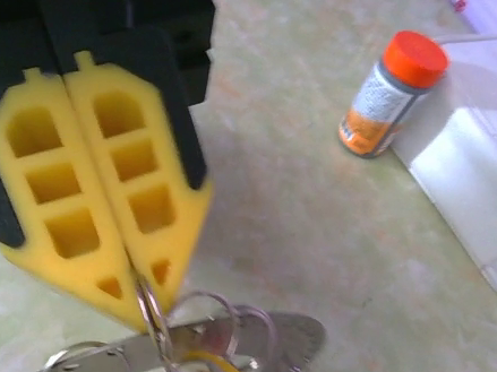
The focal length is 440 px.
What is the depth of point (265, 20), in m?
0.523
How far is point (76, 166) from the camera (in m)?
0.099
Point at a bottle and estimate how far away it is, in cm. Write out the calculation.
Position in the image: (413, 62)
Endpoints: (366, 79), (411, 108)
Span in the image = √((411 − 366)² + (108 − 79)²) = 54 px
Actual span ≈ 4.7 cm
Depth = focal length × actual span ÷ span in the image = 440 × 4.7 ÷ 54 = 38.3 cm
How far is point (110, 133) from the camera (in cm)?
10.9
